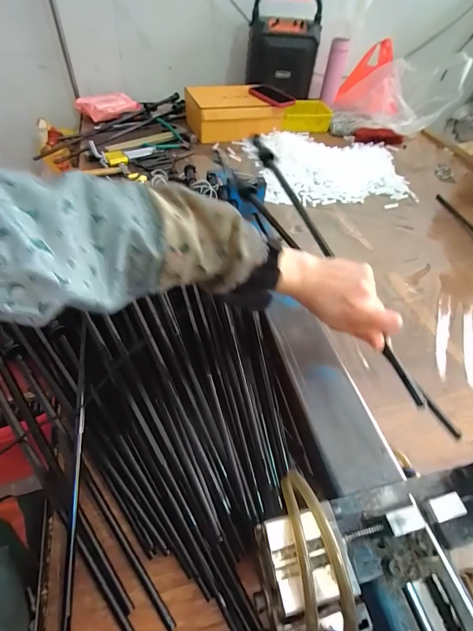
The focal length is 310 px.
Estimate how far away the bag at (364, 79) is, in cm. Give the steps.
Opposite edges: (386, 38), (386, 114)
Actual size: about 27.1 cm
Apparent size = 114 - 38 = 76 px
Distance = focal length * actual size / apparent size = 310 * 27.1 / 76 = 110.5 cm
